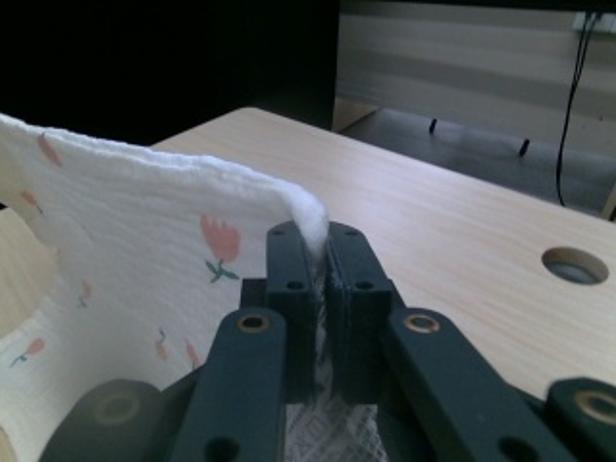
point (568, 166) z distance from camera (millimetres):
1721
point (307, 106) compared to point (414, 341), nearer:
point (414, 341)
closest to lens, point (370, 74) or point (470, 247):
point (470, 247)
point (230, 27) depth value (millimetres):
1053
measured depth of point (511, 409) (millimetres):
53
